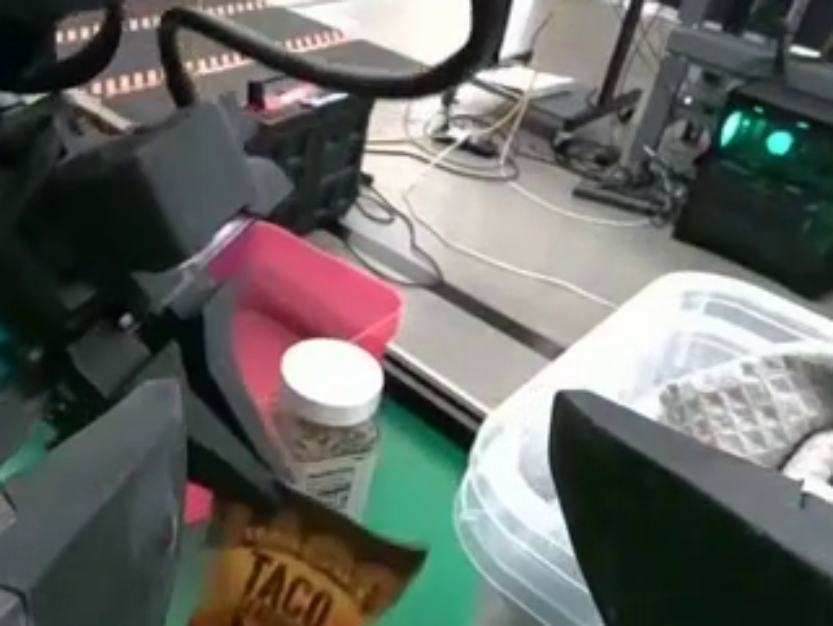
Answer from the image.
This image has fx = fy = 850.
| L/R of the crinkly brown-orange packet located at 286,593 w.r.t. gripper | Left |
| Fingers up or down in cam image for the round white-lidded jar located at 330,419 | Down |
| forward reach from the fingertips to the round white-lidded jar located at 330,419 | 9in |
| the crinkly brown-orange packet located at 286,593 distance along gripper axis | 6in |
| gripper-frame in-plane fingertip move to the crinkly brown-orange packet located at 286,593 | Left: 1in, down: 6in |
